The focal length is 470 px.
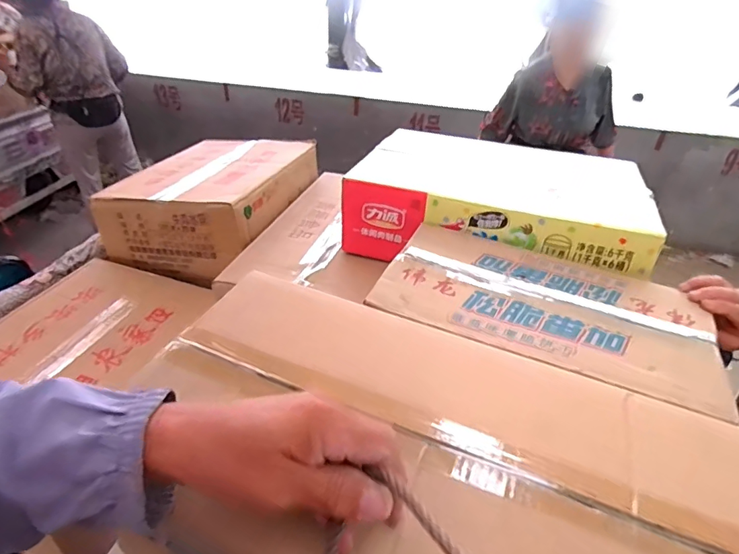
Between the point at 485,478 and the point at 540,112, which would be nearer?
the point at 485,478

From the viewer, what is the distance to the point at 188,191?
861mm

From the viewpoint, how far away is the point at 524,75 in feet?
6.264

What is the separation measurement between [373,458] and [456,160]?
685 millimetres

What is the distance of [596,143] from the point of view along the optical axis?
200.2 centimetres

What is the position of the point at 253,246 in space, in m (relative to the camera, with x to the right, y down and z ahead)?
(-0.201, -0.053, 0.814)

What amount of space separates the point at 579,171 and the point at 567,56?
1216 millimetres

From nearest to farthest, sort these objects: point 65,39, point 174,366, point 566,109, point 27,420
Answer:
point 27,420 < point 174,366 < point 566,109 < point 65,39

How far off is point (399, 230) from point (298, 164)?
1.215 ft

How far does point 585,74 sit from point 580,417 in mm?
1772

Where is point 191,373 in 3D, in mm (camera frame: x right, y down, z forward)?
(-152, 83, 402)

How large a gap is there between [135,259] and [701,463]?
90.0cm

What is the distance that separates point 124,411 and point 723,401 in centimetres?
53.3

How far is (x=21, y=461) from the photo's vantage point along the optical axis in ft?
0.876

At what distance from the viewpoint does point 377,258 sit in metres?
0.777

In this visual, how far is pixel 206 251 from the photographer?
83.4cm

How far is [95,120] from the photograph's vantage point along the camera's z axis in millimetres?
2398

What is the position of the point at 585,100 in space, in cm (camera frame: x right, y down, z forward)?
(84.3, -69.0, 183.3)

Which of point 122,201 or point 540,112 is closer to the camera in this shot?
point 122,201

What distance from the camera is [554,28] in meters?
1.761

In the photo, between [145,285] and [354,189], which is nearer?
[354,189]

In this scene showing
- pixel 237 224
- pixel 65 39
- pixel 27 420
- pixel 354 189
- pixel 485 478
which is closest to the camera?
pixel 27 420

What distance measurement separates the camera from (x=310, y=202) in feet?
3.247
